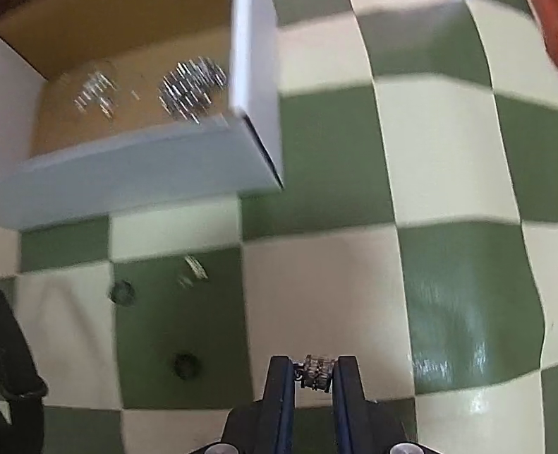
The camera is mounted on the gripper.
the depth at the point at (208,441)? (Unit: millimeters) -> I'd estimate 194 mm.
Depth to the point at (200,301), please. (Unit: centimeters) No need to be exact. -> The depth is 21 cm.
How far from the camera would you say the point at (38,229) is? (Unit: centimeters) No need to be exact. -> 24 cm.
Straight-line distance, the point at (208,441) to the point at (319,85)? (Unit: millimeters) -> Roughly 192 mm.
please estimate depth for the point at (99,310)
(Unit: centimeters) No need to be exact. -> About 22 cm from the camera.
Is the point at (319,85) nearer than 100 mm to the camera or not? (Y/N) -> N.
